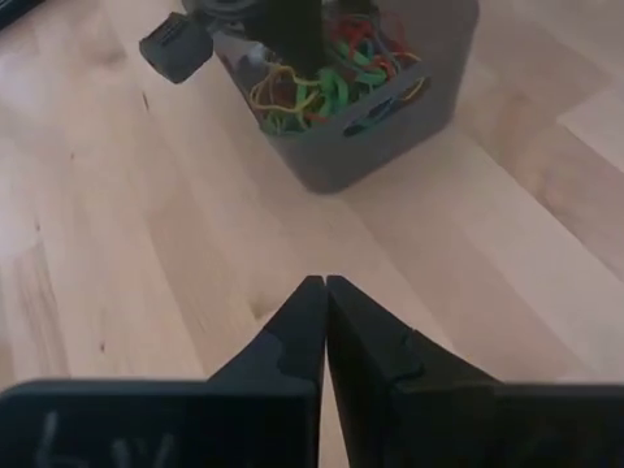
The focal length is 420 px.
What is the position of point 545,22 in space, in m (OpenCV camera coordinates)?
(0.170, -0.154, 0.317)

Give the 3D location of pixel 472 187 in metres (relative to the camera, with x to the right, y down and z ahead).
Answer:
(0.102, -0.030, 0.277)

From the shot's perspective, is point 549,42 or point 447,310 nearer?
point 447,310

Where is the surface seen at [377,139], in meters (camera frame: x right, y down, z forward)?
(0.040, -0.057, 0.260)

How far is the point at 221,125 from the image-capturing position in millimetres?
355

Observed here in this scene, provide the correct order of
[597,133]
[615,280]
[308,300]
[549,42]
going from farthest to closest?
1. [549,42]
2. [597,133]
3. [615,280]
4. [308,300]

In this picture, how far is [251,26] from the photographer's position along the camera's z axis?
25.6 centimetres

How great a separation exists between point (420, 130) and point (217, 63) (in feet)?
0.70

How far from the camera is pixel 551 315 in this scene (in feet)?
0.77

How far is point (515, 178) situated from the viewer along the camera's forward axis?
27.3 cm

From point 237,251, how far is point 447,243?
141 mm

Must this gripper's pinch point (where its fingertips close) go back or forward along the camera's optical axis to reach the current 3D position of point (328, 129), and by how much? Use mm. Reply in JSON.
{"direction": "forward", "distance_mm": 120}

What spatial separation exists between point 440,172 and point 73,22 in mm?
475

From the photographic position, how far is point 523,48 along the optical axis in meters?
0.31

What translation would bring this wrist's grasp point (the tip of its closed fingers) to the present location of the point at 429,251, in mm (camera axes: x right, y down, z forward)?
(69, -7, 157)

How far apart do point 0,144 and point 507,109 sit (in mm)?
483

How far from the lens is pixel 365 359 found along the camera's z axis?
75 mm

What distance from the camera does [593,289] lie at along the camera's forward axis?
9.30 inches

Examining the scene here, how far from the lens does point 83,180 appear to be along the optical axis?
1.216 feet

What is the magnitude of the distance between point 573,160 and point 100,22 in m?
0.50

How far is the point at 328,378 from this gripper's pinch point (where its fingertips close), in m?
0.15

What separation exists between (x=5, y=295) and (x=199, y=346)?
19.4 centimetres

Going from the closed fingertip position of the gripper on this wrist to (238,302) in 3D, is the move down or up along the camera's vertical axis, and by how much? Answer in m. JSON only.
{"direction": "down", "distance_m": 0.028}

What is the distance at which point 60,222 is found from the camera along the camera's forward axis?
355 millimetres

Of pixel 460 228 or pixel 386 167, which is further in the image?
pixel 386 167

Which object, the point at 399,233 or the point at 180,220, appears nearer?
the point at 399,233

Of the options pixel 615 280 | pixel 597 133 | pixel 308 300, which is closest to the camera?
pixel 308 300
